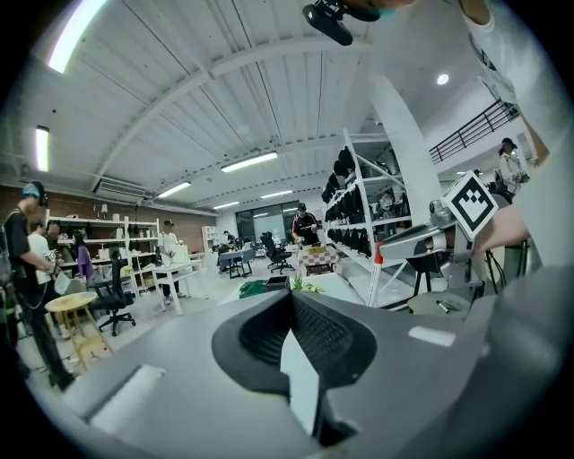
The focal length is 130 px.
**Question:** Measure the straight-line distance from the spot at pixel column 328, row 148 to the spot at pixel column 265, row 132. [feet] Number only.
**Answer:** 5.1

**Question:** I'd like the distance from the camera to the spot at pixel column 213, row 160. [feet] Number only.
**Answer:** 8.5

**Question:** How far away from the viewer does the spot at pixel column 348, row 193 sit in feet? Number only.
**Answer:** 4.5

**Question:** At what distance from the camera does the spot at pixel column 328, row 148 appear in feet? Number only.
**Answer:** 9.4

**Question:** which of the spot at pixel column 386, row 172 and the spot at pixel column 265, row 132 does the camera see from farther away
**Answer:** spot at pixel column 265, row 132

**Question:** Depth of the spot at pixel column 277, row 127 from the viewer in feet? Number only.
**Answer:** 6.7

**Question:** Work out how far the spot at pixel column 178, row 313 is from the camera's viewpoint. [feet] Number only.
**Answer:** 5.2

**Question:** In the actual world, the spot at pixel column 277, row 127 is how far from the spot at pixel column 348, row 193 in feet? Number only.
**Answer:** 5.7

